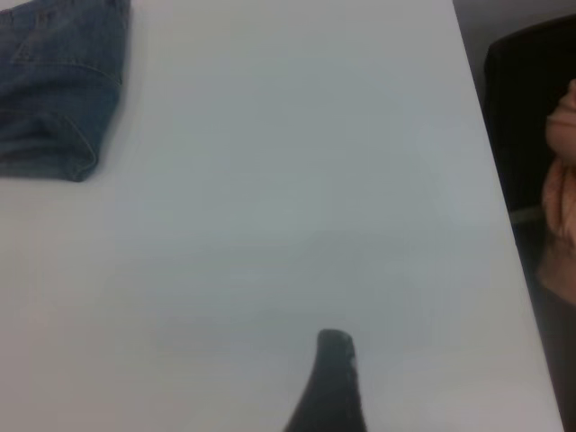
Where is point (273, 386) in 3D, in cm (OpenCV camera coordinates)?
(-0.8, 12.0, 39.7)

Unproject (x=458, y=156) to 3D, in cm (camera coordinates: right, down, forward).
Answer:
(16.0, -5.9, 50.4)

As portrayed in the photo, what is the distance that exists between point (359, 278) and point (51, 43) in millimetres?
395

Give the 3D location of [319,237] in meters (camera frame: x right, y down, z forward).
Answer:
(0.031, 0.014, 0.464)

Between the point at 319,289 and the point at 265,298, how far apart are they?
0.043 meters

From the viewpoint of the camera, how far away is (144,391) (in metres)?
0.399

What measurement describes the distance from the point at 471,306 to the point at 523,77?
0.430 m

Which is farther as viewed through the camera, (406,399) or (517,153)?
(517,153)

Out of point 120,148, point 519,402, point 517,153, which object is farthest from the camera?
point 517,153

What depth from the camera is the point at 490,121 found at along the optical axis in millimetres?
786

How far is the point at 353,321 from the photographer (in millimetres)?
422

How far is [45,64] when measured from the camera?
539 millimetres

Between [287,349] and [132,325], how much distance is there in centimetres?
12.2

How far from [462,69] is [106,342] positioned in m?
0.429

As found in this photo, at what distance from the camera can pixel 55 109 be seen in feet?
1.668

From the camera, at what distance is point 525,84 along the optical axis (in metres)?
0.734

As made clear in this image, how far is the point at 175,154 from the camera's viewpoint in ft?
1.703

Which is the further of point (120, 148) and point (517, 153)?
point (517, 153)

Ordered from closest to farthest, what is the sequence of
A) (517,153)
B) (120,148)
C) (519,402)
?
(519,402), (120,148), (517,153)

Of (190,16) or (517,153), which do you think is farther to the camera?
(517,153)

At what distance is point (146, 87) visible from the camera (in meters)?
0.569

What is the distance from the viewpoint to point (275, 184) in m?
0.495
